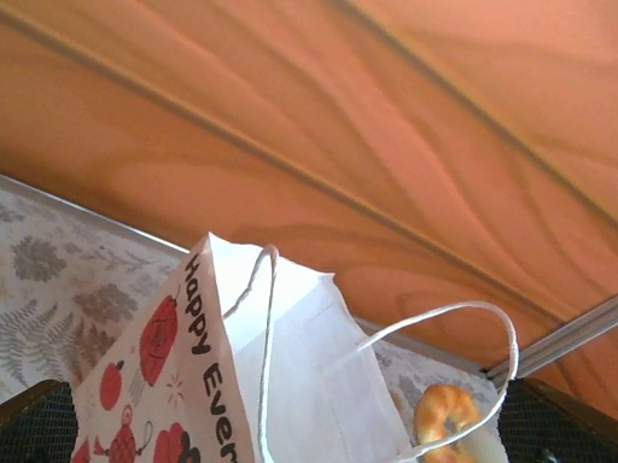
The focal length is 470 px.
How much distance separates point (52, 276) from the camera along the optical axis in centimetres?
49.8

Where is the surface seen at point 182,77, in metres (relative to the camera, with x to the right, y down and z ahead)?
(-0.144, -0.175, 0.529)

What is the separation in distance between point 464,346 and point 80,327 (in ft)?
2.568

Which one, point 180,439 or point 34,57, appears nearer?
point 180,439

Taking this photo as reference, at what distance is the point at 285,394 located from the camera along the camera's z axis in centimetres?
36.1

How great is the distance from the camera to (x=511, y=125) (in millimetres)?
645

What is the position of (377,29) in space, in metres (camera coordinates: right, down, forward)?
(0.075, -0.224, 0.530)

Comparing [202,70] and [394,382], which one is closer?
[202,70]

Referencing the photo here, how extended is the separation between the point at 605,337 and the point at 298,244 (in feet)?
2.145

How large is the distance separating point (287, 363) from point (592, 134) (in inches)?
22.13

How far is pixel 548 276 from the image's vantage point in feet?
2.881

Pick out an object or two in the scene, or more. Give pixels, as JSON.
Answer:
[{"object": "cord handles", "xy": [478, 304]}]

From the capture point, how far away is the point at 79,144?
0.559 meters

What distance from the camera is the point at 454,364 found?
968mm

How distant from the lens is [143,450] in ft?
0.926

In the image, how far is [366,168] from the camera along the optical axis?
0.659 metres

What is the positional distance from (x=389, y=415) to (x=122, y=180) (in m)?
0.462

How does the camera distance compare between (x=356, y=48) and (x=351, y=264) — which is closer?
(x=356, y=48)
